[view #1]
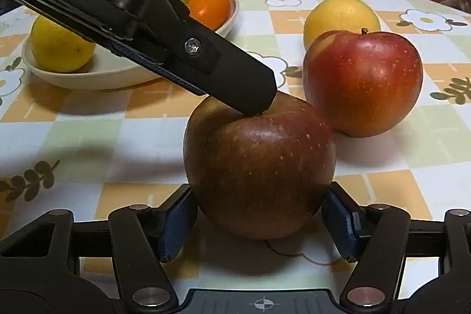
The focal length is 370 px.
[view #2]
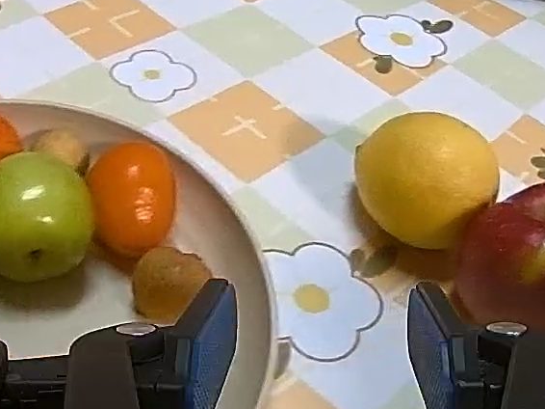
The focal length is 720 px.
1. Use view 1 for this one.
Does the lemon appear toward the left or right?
Left
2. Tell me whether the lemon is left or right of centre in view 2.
Right
